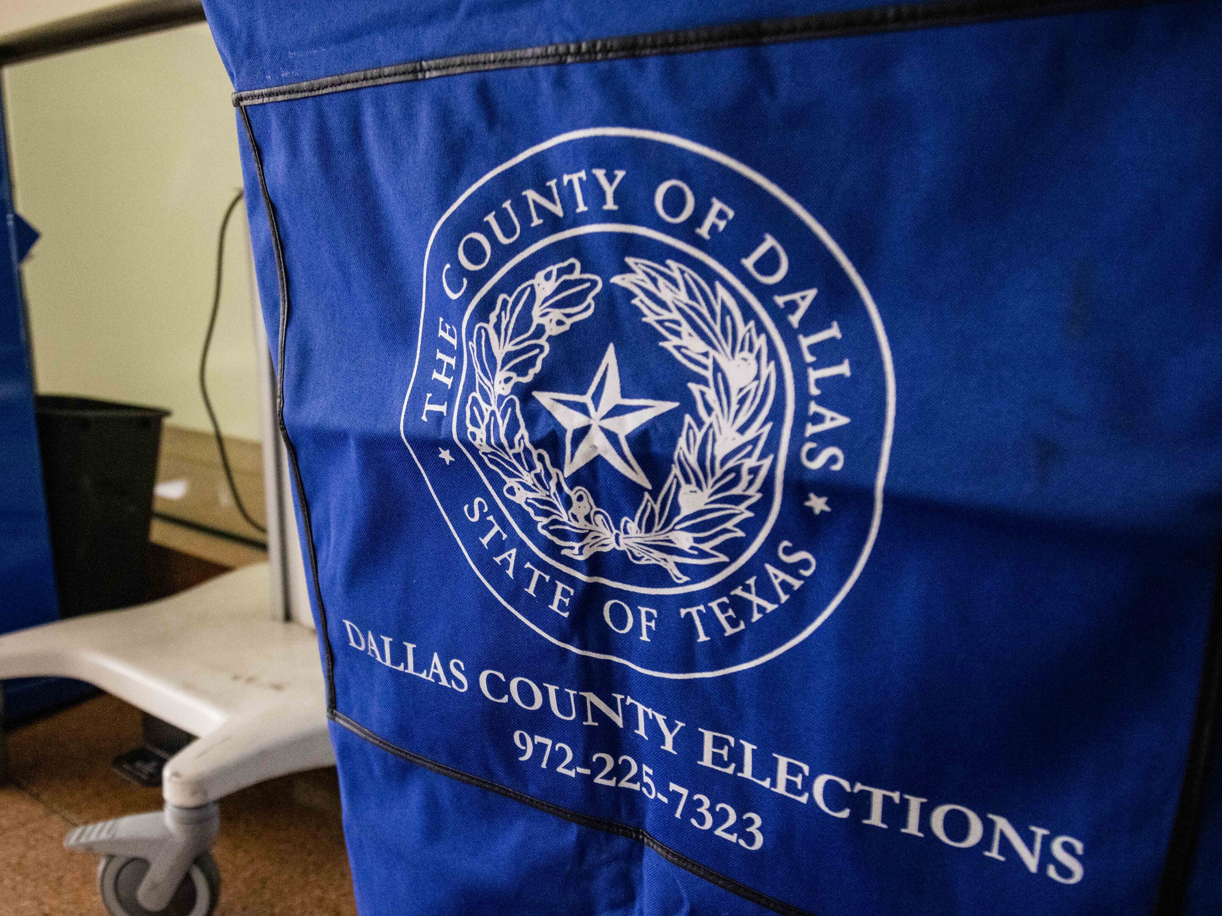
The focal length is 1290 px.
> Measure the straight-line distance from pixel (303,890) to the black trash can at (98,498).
about 68.2 cm
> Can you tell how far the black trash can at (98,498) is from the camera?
about 177.1 cm
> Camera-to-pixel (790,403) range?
about 61.8 cm
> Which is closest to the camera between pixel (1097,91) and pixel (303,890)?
pixel (1097,91)
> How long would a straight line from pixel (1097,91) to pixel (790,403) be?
about 18.1 cm
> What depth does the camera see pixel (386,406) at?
about 75.8 cm
